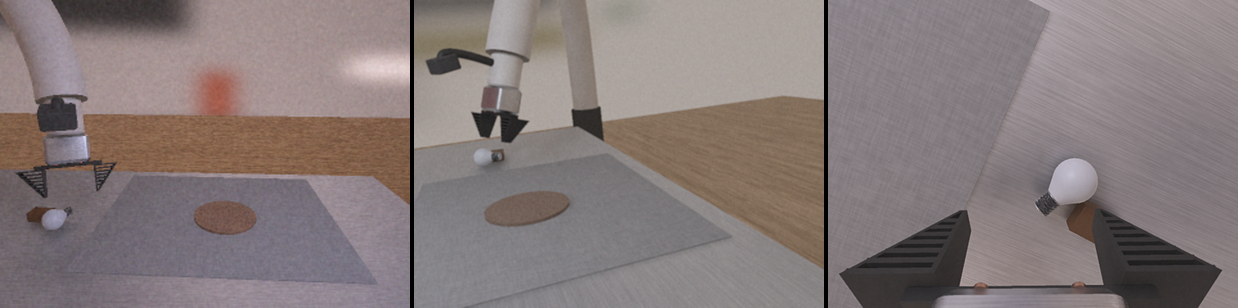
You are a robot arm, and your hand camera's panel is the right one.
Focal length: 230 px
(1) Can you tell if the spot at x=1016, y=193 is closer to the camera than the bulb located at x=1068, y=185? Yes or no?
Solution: no
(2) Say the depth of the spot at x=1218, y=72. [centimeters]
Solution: 16.0 cm
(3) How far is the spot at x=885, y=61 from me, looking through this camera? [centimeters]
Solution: 15.3 cm
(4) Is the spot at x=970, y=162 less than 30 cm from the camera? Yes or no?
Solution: yes
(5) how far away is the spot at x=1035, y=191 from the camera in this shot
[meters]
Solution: 0.174 m
